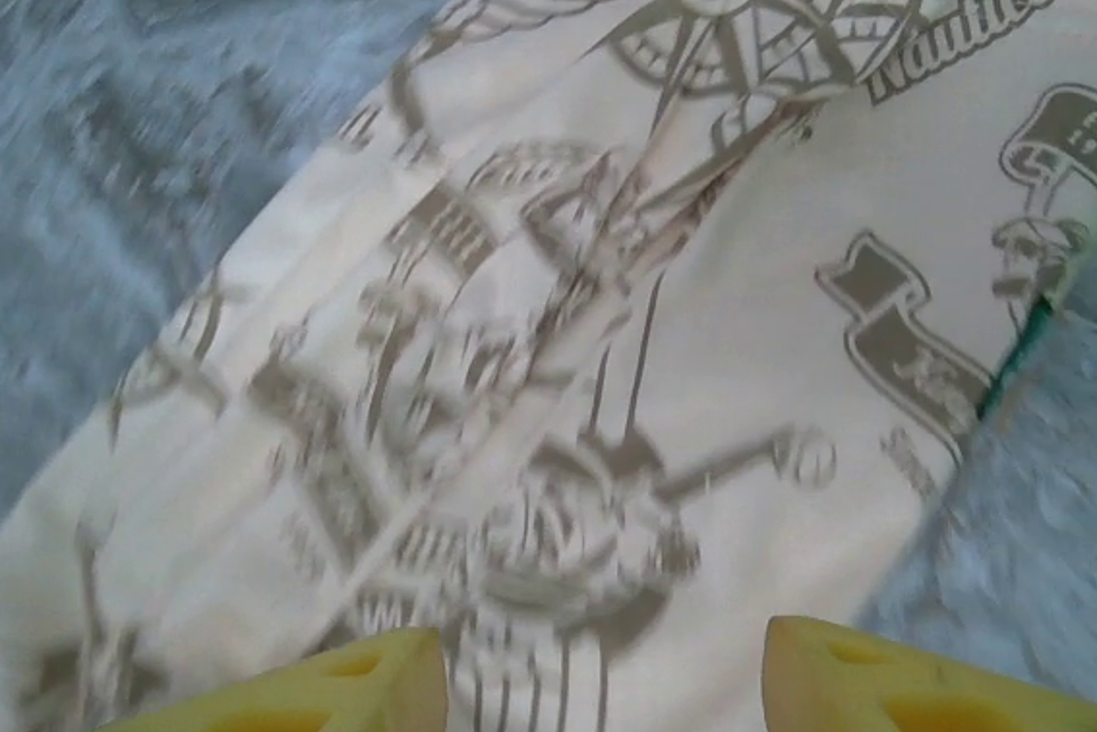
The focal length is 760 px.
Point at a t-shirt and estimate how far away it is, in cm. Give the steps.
Pixel: (614, 334)
Endpoints: (283, 187), (877, 587)
Span in the image = sqrt((877 - 283)^2 + (587 - 187)^2) = 716 px
Physical span: about 22.3 cm
Distance from the camera = focal length * physical span / span in the image = 760 * 22.3 / 716 = 23.7 cm
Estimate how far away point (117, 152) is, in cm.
27.8
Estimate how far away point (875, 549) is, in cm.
19.3
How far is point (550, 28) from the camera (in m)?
0.246
